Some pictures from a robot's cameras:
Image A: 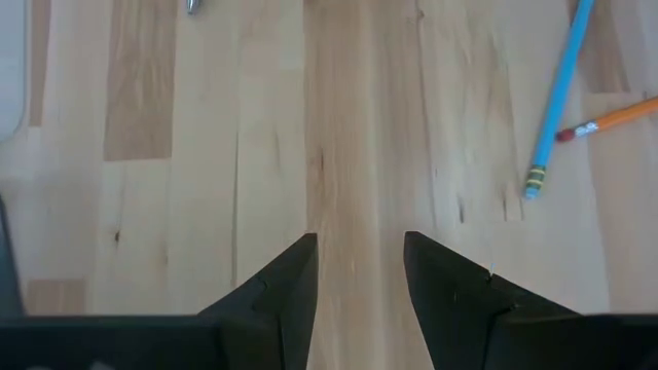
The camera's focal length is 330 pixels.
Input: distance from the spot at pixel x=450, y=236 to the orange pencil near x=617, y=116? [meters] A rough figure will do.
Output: 0.13 metres
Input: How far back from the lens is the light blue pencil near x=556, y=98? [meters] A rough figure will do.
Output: 0.21 metres
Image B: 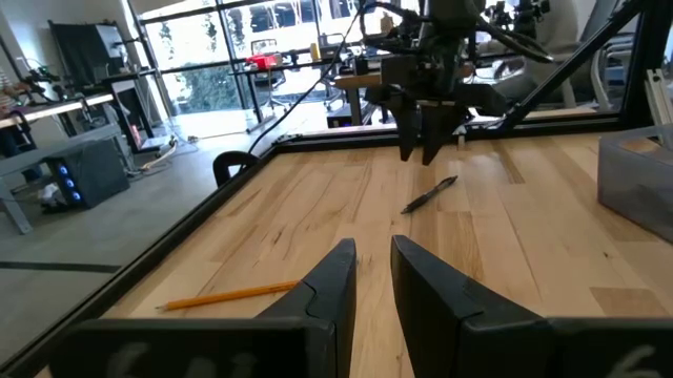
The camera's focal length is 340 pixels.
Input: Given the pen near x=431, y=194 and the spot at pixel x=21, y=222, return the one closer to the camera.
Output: the pen near x=431, y=194
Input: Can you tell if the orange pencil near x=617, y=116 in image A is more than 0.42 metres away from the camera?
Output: no
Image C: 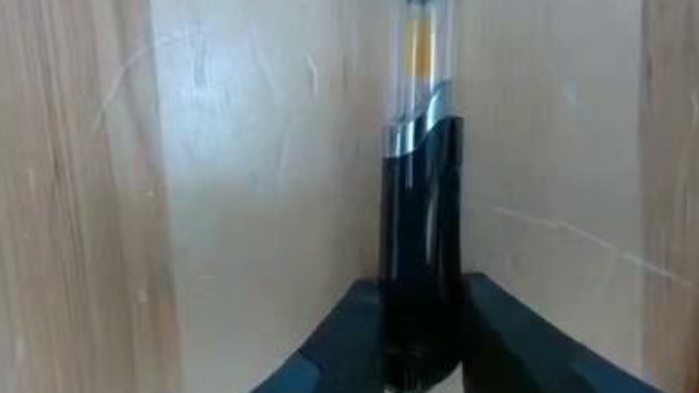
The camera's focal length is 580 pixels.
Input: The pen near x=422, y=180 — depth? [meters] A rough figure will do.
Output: 0.09 metres
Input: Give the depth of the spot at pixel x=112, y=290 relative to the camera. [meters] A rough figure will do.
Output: 0.11 metres
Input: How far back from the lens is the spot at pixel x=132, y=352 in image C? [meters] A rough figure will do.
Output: 0.11 metres
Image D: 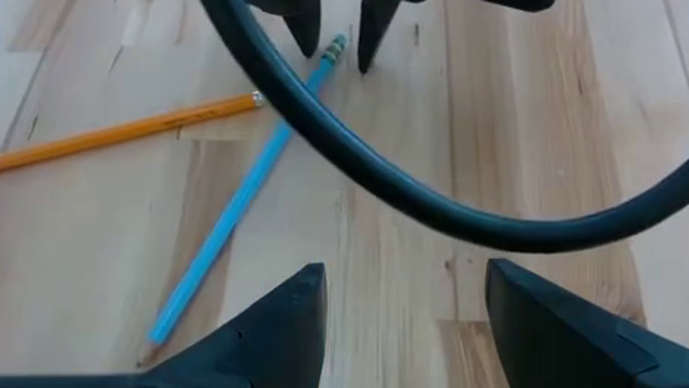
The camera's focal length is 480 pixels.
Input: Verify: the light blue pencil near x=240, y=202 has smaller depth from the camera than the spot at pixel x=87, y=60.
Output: yes
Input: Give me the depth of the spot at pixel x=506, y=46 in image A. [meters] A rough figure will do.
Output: 0.21 metres
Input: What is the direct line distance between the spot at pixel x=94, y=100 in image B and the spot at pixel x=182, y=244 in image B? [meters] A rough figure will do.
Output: 3.69 metres
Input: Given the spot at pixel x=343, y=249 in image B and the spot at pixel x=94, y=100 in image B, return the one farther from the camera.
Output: the spot at pixel x=94, y=100 in image B
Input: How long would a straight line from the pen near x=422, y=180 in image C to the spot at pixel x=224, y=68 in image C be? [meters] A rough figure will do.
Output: 0.04 metres
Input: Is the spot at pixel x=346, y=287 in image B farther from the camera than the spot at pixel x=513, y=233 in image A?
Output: no
